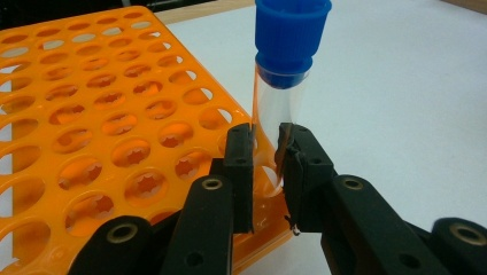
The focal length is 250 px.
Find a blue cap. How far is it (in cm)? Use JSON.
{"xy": [291, 20], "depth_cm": 4.4}
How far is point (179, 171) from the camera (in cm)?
11.4
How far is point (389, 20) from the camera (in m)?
0.336
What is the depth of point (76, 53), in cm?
18.0
